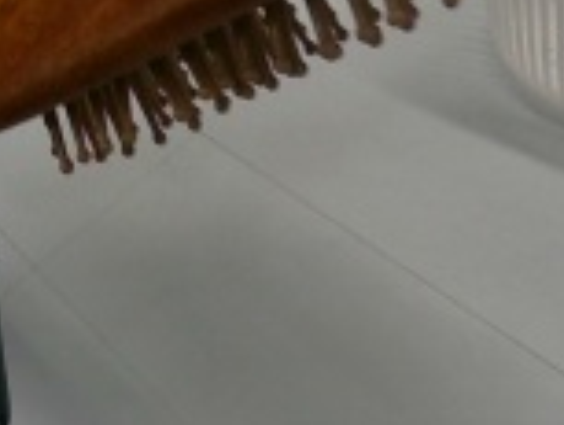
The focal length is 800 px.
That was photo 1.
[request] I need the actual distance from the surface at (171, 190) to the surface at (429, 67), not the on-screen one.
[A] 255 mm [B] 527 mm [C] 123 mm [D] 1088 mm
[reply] C
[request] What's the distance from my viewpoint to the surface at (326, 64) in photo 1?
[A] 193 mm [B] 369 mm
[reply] B
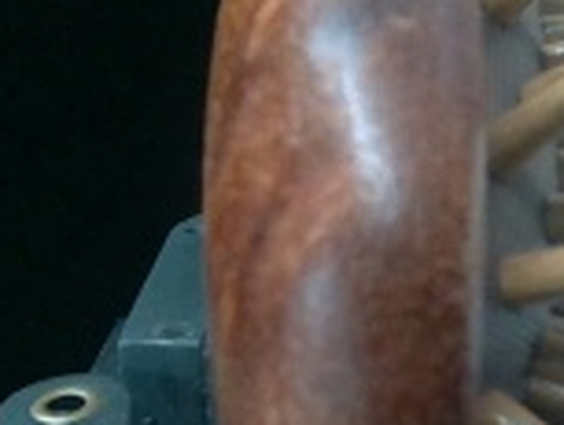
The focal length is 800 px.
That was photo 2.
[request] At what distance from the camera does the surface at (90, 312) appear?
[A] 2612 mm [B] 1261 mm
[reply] B
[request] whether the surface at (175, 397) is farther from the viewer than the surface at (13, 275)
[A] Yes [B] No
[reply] B
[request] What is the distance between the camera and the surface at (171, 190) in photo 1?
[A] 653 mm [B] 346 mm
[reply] B
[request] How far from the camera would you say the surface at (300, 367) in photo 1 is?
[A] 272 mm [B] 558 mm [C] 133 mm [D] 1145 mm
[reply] A
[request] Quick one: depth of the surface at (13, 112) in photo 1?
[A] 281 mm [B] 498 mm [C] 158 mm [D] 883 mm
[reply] C
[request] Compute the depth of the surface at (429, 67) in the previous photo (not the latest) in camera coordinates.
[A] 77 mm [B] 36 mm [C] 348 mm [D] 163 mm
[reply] C
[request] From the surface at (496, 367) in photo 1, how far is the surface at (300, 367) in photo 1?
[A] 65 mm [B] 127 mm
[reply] A
